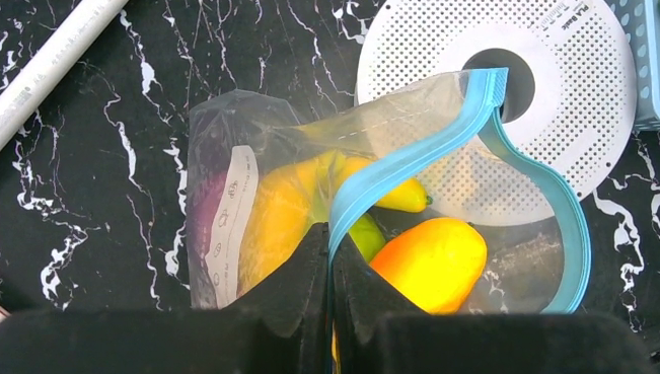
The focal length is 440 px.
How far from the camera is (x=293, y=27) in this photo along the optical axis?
379 mm

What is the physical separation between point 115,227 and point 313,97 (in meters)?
0.202

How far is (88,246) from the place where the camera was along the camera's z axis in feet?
1.227

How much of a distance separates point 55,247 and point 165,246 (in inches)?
3.76

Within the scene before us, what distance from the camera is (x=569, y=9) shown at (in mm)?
307

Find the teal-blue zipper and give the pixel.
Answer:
(370, 180)

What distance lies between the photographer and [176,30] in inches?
14.98

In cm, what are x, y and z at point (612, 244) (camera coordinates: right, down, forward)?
(24.0, 4.9, 36.5)

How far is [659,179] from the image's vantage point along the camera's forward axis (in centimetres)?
36.7

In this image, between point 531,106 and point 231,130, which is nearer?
point 531,106

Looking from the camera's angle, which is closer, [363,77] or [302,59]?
[363,77]

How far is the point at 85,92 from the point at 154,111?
0.208 ft

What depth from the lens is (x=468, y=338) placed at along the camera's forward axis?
0.032 m

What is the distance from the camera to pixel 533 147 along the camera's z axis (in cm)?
30.4

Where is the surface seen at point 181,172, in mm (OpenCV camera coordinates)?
(-126, -12, 375)

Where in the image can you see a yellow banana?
(285,211)

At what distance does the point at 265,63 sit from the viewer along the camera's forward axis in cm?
37.8

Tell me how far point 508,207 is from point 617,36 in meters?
0.147
